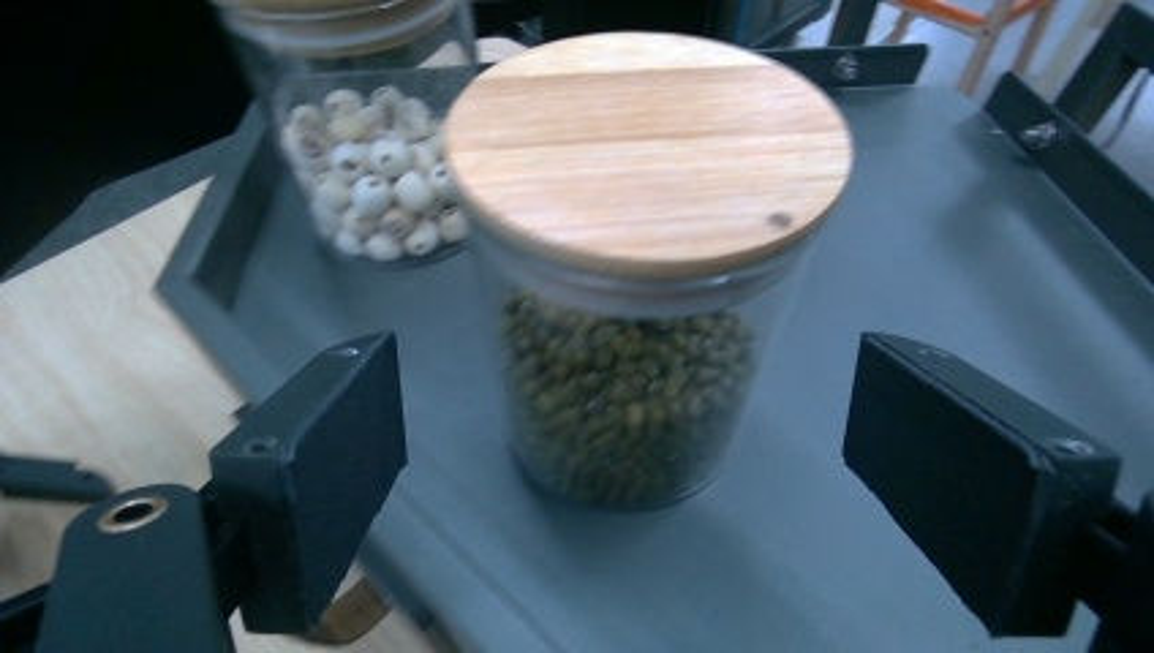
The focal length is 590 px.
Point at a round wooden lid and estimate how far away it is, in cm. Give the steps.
Pixel: (651, 151)
Endpoints: (447, 156), (850, 156)
Apparent span = 850 − 447 = 403 px
Physical span ≈ 6.1 cm
Distance from the camera = focal length × physical span ÷ apparent span = 590 × 6.1 ÷ 403 = 8.9 cm
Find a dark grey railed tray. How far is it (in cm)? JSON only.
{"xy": [964, 262], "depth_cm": 18.8}
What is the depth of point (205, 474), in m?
0.28
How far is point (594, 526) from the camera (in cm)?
13.4
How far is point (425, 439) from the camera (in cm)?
14.9
